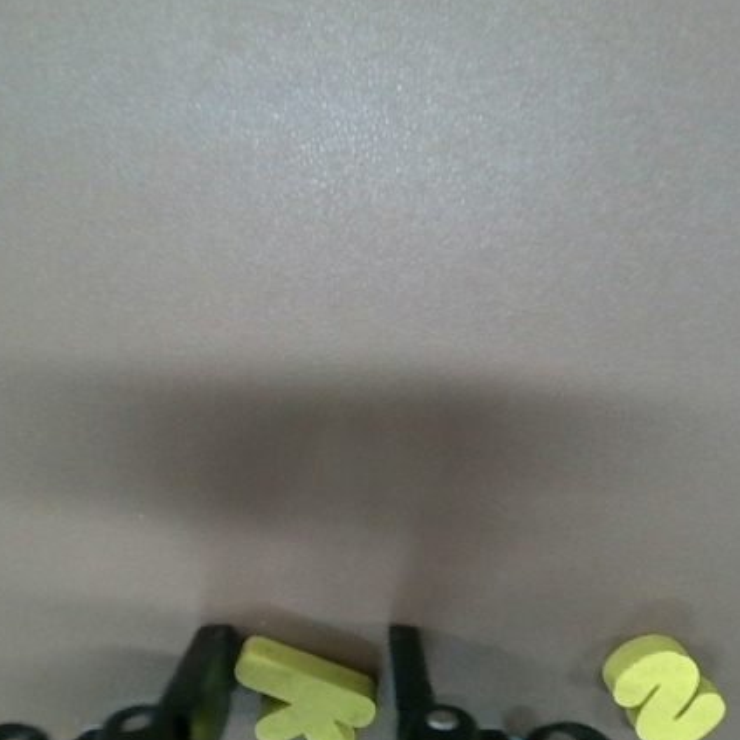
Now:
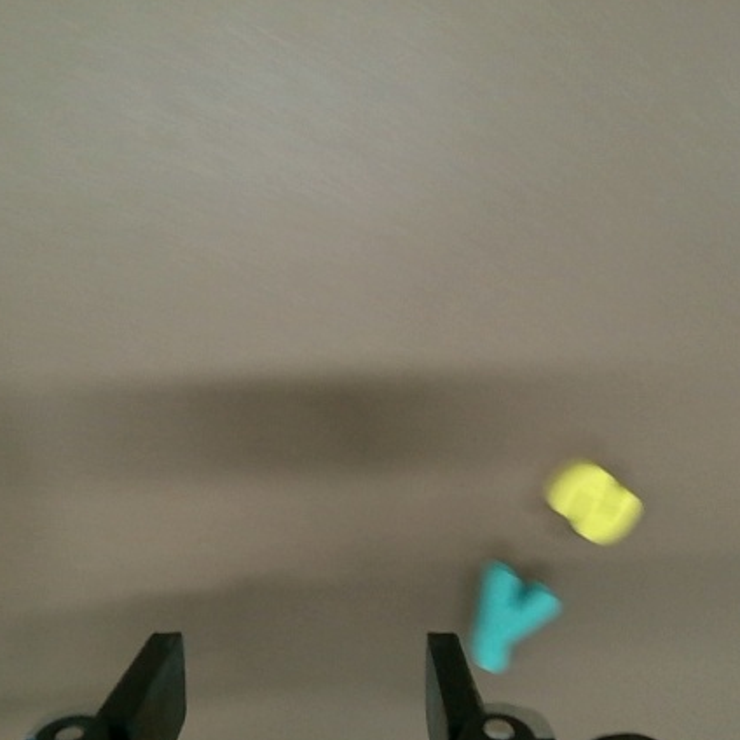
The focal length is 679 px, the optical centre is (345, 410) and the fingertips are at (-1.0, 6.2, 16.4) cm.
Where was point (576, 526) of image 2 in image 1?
[633, 719]
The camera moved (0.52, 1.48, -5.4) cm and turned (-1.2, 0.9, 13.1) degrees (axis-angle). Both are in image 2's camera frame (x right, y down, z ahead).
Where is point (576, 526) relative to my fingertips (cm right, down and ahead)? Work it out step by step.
In image 1: (633, 719)
Lens distortion: small
Corrected for the turn = (633, 719) rotated by (1.2, -0.9, -13.1) degrees = (678, 629)
Parallax in y = 629 - 526 = 103 px
Pixels from centre = 629 - 410 = 219 px
Depth = (focal length · move down - pixels from centre · move ahead) / parallax = (679 · 1.48 - 219 · (-5.4)) / 103 = (1004.92 - (-1182.6)) / 103 = 2187.52 / 103 = 21.2 cm
Right of the camera = (x - centre x) · depth / focal length = (576 - 345) · 21.2 / 679 = 7.2 cm
Down from the camera = (y - centre y) · depth / focal length = (526 - 410) · 21.2 / 679 = 3.6 cm
Offset = (right, down, depth) - fingertips = (7.2, 3.6, 21.2) - (-1.0, 6.2, 16.4) = (8.2, -2.6, 4.8) cm
Would the fingertips close on that exact spot? no
